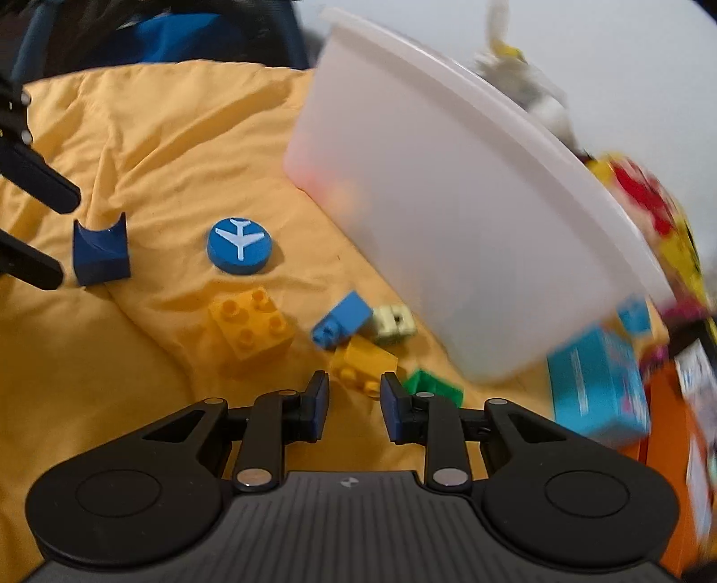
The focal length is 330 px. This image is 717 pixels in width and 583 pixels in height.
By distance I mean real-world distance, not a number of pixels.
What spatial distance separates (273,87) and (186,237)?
9.40 inches

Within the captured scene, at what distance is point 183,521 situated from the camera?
4.1 cm

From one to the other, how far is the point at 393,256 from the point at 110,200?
0.630ft

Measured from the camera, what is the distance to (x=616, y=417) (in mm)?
183

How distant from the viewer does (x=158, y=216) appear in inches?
7.02

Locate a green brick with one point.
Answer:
[432, 385]

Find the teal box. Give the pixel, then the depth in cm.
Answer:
(598, 385), 20.9 cm

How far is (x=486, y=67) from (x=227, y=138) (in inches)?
17.66

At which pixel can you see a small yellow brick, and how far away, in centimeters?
(364,361), 16.9 centimeters

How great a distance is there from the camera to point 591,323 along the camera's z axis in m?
0.145

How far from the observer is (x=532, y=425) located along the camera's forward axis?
7.5 centimetres

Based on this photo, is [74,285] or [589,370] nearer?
[74,285]

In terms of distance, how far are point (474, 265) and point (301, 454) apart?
13.4 cm

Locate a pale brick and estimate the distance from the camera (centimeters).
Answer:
[394, 324], 18.6 centimeters

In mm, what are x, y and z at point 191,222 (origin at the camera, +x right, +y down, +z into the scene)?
(-104, -50, 188)

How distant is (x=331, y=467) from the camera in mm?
141

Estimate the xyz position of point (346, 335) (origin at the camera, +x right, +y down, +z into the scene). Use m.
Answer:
(-0.005, 0.016, 0.168)

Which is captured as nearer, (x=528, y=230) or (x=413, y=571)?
(x=413, y=571)

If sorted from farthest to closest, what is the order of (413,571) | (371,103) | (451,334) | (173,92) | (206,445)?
1. (173,92)
2. (451,334)
3. (371,103)
4. (206,445)
5. (413,571)

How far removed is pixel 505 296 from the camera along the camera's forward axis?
17.3 centimetres

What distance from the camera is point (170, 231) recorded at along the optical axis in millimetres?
177

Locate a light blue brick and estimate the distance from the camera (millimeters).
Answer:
[343,319], 164 millimeters
